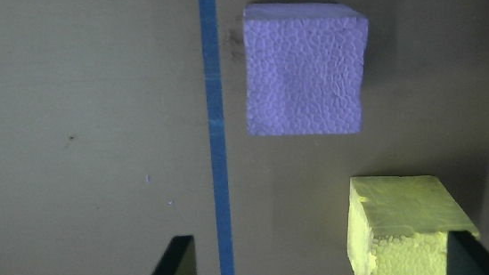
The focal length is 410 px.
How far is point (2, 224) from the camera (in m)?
0.28
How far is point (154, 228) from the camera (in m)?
0.29
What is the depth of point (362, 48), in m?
0.19
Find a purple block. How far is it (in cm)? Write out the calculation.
Pixel: (304, 48)
Endpoints: (247, 69), (362, 69)
Apparent span = 362 - 247 = 115 px
True span ≈ 5.4 cm
Depth = focal length · true span / apparent span = 410 · 5.4 / 115 = 19.3 cm
